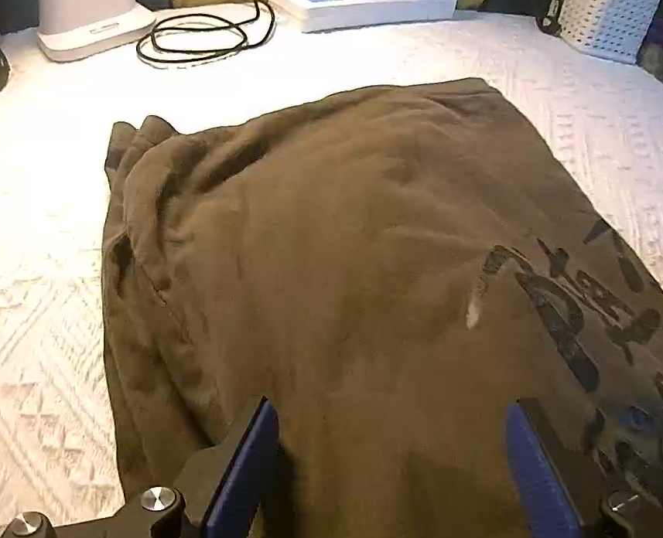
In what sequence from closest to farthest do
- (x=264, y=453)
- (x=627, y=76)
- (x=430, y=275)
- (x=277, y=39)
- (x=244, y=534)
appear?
(x=244, y=534), (x=264, y=453), (x=430, y=275), (x=277, y=39), (x=627, y=76)

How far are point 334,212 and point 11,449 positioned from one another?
0.161 m

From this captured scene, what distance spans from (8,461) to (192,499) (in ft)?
0.371

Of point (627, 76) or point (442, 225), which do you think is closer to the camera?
point (442, 225)

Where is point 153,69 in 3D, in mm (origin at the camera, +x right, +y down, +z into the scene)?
(-137, -149, 316)

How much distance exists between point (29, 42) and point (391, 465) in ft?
1.522

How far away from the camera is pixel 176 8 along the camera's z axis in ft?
1.354

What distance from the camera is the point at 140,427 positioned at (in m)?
0.141

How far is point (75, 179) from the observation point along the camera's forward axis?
0.757 ft

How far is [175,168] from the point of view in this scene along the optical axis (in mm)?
197

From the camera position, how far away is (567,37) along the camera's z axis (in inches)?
18.04

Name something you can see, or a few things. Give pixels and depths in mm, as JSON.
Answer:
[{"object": "brown shirt", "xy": [366, 271], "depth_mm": 170}]

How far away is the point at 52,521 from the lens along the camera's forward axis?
0.125 m

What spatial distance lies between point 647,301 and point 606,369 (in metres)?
0.075

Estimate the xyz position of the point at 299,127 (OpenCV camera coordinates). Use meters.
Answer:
(-0.018, -0.074, 0.240)

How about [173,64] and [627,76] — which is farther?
[627,76]

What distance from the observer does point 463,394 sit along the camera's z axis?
13.3cm

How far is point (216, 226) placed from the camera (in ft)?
0.614
